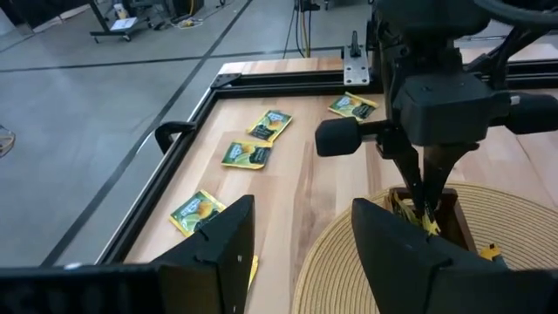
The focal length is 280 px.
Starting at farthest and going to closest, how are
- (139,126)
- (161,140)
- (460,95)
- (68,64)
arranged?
(68,64) → (139,126) → (161,140) → (460,95)

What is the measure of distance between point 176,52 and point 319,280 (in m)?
3.421

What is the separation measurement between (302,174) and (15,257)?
186.5 centimetres

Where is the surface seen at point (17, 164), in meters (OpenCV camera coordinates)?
(-1.985, 0.036, 2.103)

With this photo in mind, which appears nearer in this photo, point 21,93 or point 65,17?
point 21,93

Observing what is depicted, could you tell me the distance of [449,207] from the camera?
0.307 meters

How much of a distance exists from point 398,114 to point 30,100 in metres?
3.766

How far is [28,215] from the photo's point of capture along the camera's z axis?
170.5 cm

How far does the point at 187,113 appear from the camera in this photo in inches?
88.93

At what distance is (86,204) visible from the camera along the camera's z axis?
1.699 meters

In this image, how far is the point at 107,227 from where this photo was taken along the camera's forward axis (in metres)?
1.545

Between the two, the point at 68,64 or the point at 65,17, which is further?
the point at 65,17

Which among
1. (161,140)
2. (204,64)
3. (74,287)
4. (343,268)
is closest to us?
(74,287)

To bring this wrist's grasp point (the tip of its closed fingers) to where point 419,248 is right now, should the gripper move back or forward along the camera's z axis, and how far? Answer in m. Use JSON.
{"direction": "back", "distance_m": 0.042}

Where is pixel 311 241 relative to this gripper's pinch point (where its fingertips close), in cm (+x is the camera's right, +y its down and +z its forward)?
(2.8, 8.3, 24.4)

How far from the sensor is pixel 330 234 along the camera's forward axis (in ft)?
1.165

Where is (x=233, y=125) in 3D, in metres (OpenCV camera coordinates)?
(-0.094, -0.067, 0.553)

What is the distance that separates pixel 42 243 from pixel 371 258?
2.019 metres

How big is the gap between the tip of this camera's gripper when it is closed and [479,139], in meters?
0.140

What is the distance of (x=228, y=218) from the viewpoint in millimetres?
83

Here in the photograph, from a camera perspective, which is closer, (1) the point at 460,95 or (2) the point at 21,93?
(1) the point at 460,95

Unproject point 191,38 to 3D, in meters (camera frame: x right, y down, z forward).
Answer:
(-1.110, -1.488, 3.460)

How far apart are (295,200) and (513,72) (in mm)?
489

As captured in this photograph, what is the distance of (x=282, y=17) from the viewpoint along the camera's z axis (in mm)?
3585

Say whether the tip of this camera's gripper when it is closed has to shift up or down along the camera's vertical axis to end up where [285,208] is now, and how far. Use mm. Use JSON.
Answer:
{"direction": "down", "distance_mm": 49}

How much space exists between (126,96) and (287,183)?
2.703 metres

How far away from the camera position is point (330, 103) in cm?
56.3
